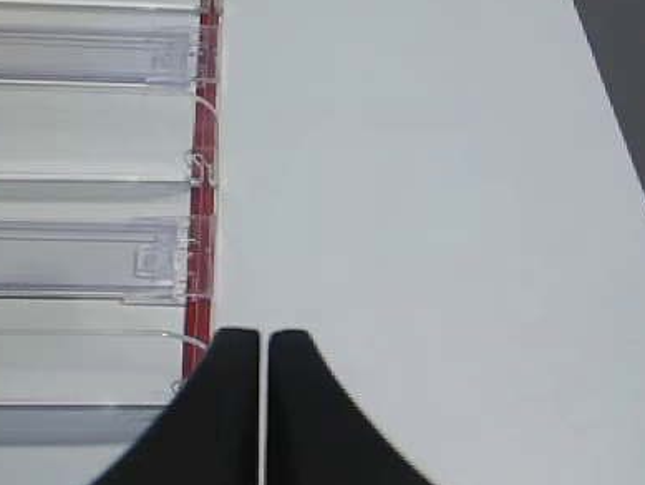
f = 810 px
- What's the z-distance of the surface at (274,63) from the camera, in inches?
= 17.7
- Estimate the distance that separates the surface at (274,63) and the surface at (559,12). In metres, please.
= 0.188
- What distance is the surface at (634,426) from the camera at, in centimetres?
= 35.9
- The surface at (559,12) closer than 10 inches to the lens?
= No.
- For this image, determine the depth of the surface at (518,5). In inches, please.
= 20.0
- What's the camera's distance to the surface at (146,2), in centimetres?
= 47.3
